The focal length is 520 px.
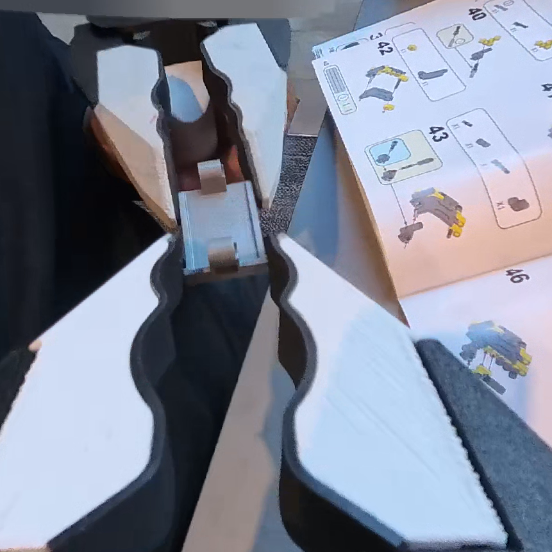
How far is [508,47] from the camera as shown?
0.291 meters

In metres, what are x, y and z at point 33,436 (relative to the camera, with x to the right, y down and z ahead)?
(-0.036, 0.024, 0.073)

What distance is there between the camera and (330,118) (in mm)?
320

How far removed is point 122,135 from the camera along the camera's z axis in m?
0.178

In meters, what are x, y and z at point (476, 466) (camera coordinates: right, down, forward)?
(0.028, 0.027, 0.075)

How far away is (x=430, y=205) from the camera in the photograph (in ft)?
0.801

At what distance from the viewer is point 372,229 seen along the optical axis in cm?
27.9

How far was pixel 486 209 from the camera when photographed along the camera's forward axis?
0.240 m

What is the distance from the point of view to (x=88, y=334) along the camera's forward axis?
0.094 metres

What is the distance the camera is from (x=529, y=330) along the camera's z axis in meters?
0.224

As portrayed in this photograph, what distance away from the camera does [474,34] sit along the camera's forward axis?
0.307 m
